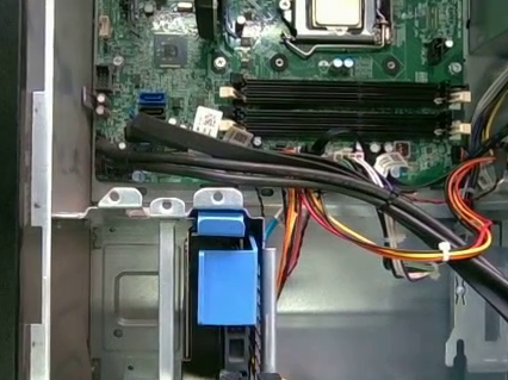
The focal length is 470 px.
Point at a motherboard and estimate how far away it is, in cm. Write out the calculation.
Position in the image: (253, 30)
Edges: (94, 49), (462, 49)
Apparent span = 462 - 94 = 368 px
Physical span ≈ 24.4 cm
Depth = focal length * physical span / apparent span = 470 * 24.4 / 368 = 31.2 cm
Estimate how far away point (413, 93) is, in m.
0.31
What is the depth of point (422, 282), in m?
0.33
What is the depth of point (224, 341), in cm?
16.8
